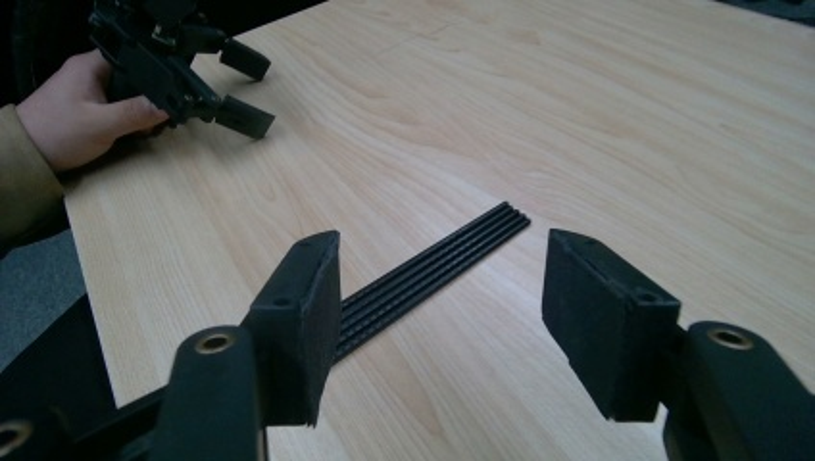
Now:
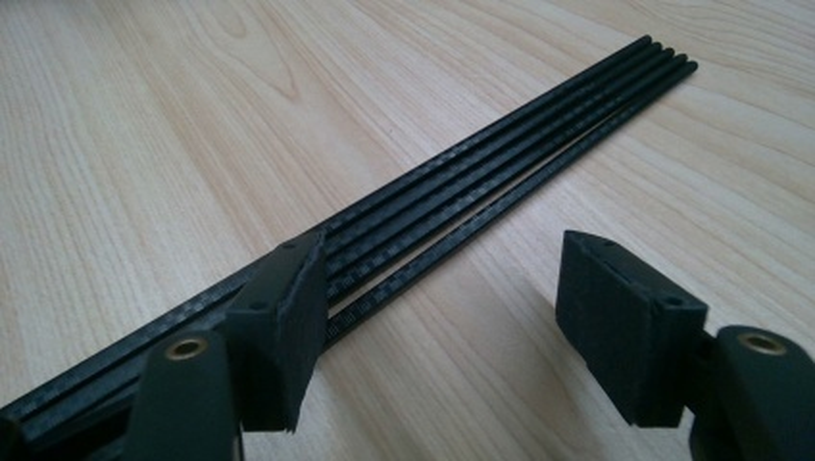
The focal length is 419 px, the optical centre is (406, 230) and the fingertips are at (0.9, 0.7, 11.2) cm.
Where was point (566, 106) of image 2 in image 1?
[455, 246]
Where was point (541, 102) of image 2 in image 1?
[443, 243]
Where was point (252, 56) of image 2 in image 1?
[278, 213]
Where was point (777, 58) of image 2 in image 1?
[578, 214]
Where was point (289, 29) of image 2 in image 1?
[300, 195]
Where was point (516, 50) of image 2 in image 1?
[432, 209]
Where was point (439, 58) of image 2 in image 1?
[387, 215]
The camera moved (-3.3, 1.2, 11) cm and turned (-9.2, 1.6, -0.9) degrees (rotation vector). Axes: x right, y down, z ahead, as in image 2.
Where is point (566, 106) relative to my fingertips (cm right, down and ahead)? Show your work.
Same point in image 1: (455, 246)
Lens distortion: small
With the camera's turn undone = (455, 246) rotated by (9.2, -1.6, 0.9) degrees = (444, 179)
Parallax in x = 444 - 566 = -122 px
Pixels from centre = 444 - 406 = 38 px
Depth = (focal length * move right - pixels from centre * move ahead) / parallax = (419 * (-3.3) - 38 * 11) / (-122) = (-1382.7 - 418) / (-122) = -1800.7 / (-122) = 14.8 cm
Right of the camera = (x - centre x) * depth / focal length = (566 - 406) * 14.8 / 419 = 5.7 cm
Down from the camera = (y - centre y) * depth / focal length = (106 - 230) * 14.8 / 419 = -4.4 cm
Offset = (right, down, depth) - fingertips = (5.7, -4.4, 14.8) - (0.9, 0.7, 11.2) = (4.8, -5.1, 3.6) cm
Would closing now pinch that exact spot? no
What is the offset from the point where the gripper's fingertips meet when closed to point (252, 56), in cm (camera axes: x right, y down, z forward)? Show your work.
Same point in image 1: (278, 213)
Lens distortion: small
With the camera's turn undone = (278, 213) rotated by (9.2, -1.6, 0.9) degrees = (263, 142)
Parallax in y = 142 - 56 = 86 px
Pixels from centre = 142 - 230 = -88 px
Depth = (focal length * move down - pixels from centre * move ahead) / parallax = (419 * 1.2 - (-88) * 11) / 86 = (502.8 - (-968)) / 86 = 1470.8 / 86 = 17.1 cm
Right of the camera = (x - centre x) * depth / focal length = (252 - 406) * 17.1 / 419 = -6.3 cm
Down from the camera = (y - centre y) * depth / focal length = (56 - 230) * 17.1 / 419 = -7.1 cm
Offset = (right, down, depth) - fingertips = (-6.3, -7.1, 17.1) - (0.9, 0.7, 11.2) = (-7.2, -7.8, 5.9) cm
Would closing now pinch that exact spot? no
